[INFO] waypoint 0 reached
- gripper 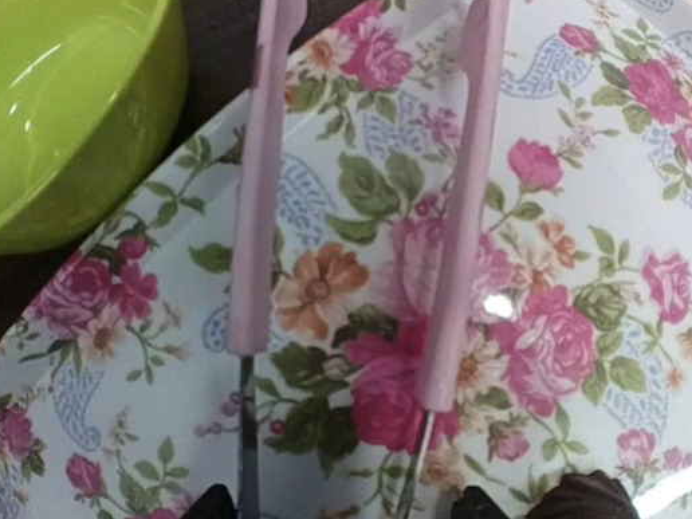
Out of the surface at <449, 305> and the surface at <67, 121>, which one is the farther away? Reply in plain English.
I think the surface at <67, 121>.
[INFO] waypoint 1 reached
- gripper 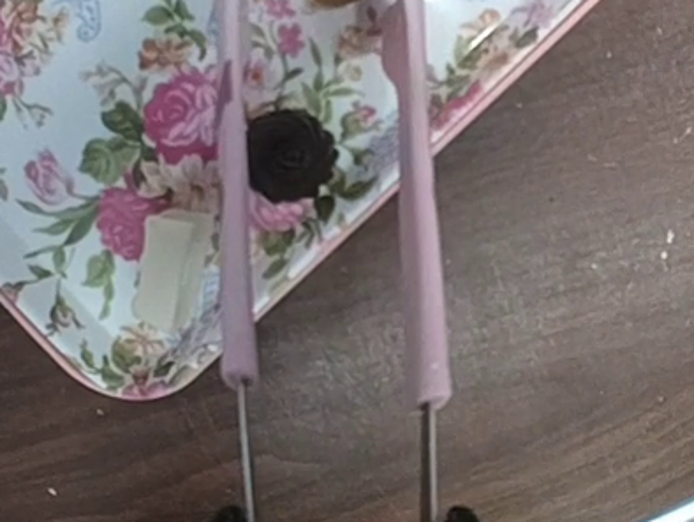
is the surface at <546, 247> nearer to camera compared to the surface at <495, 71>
no
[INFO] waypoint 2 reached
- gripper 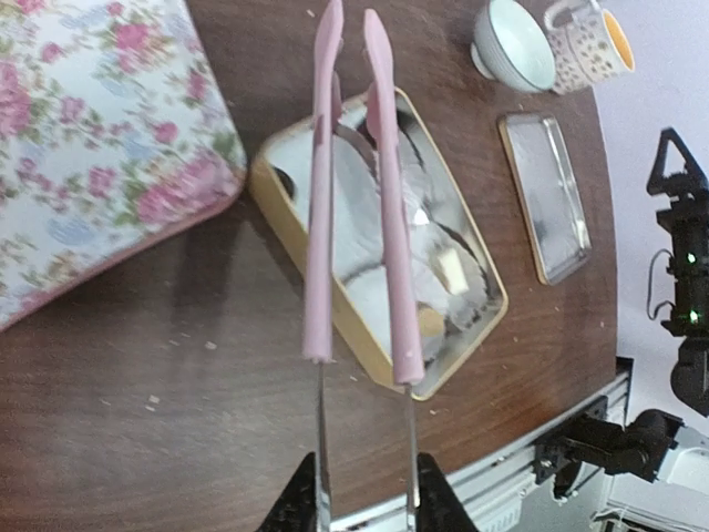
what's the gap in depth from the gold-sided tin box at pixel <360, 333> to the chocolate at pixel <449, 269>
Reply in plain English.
Depth difference is 2.3in.
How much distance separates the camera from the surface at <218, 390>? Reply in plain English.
Roughly 8.6in from the viewpoint.
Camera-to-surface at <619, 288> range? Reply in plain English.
Depth: 22.3in.
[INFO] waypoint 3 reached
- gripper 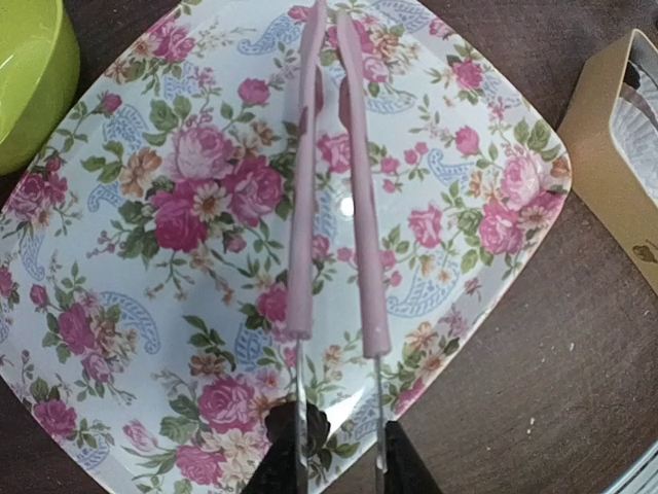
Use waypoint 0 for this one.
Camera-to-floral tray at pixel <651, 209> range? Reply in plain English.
Somewhere near 4.2in.
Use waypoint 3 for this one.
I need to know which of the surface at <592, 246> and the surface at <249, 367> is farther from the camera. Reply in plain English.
The surface at <592, 246> is further away.
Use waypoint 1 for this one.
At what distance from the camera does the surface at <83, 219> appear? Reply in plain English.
Roughly 7.3in.
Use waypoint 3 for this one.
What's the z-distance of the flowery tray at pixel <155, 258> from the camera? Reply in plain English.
Around 5.6in.
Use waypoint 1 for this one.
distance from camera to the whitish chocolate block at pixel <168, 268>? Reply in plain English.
Roughly 6.7in.
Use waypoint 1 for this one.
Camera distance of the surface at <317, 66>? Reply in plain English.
It's roughly 6.8in from the lens.
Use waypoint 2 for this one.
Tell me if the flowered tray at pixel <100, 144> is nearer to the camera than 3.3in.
no
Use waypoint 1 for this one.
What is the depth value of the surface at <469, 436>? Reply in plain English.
That's 8.3in.
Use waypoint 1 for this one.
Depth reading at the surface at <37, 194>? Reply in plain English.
The depth is 7.2in.
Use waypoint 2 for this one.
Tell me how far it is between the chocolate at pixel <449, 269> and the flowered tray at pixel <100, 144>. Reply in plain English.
Around 10.3in, point to point.
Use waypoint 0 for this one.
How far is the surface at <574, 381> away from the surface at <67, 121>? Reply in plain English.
I'd say 6.9in.
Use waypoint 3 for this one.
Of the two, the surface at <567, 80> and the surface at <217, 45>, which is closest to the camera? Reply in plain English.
The surface at <217, 45> is closer.
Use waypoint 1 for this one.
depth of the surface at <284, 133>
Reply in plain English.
About 6.8in from the camera.
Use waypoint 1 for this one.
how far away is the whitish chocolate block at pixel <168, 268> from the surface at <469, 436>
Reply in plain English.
They're about 4.9in apart.
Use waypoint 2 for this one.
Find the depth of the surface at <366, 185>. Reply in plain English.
It's 9.6in away.
